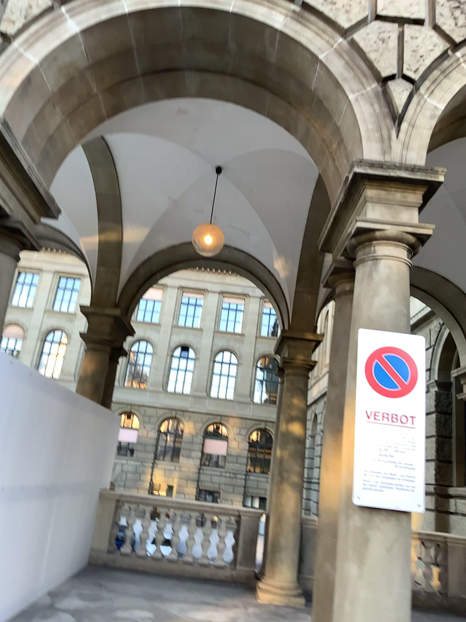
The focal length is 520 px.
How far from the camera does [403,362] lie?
305cm

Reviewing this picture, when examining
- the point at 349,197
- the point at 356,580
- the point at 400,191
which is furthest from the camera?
the point at 349,197

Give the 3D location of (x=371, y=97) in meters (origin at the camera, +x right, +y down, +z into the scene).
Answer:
(1.00, -1.48, 3.69)

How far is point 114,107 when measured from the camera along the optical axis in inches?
191

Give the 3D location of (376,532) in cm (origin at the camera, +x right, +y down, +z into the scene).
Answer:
(78, 123, 278)

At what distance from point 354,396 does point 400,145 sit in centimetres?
176

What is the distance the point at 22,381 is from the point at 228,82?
10.5 feet

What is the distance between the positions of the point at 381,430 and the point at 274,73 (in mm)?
3061

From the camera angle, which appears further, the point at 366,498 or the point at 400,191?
the point at 400,191

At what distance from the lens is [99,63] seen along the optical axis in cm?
431

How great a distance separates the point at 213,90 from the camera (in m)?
4.84

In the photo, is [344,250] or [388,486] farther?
[344,250]

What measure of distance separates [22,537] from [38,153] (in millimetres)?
3264

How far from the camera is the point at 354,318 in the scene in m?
3.53

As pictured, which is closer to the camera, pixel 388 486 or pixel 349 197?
pixel 388 486

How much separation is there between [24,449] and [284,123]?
372cm

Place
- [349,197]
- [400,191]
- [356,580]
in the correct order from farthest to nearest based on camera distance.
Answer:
[349,197]
[400,191]
[356,580]

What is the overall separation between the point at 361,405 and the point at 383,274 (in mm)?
856

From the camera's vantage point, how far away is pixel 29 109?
391cm

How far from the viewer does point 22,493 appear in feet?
14.4

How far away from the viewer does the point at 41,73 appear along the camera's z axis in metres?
3.89

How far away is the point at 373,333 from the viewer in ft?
10.4

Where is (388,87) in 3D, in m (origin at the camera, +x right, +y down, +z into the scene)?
(1.12, -1.55, 3.70)
